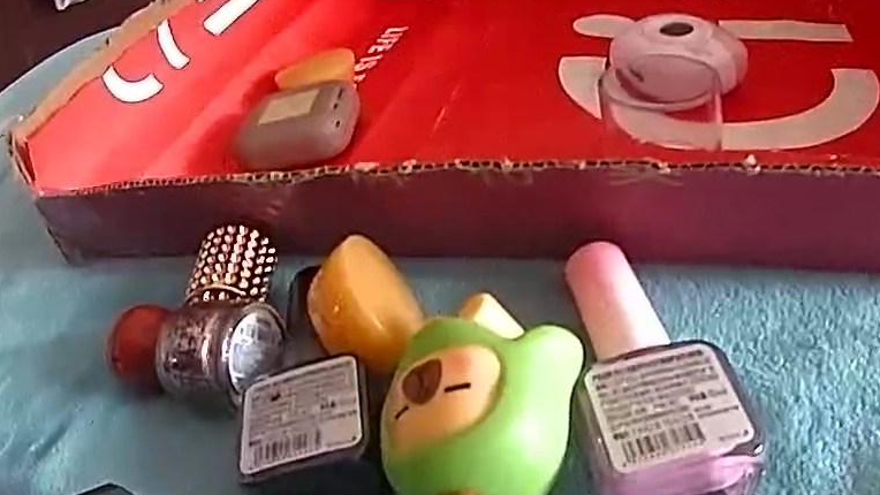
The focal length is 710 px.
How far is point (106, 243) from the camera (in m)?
0.242
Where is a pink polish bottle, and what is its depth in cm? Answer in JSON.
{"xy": [660, 414], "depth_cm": 13.7}
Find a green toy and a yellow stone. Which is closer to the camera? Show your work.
Green toy: pixel (478, 420), depth: about 13.0 cm
Yellow stone: pixel (363, 302), depth: about 16.7 cm
Depths: 13.0 < 16.7
Closer: green toy
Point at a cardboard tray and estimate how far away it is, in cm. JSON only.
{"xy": [539, 213], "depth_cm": 18.3}
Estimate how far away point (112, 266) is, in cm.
25.0
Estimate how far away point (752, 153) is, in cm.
22.3
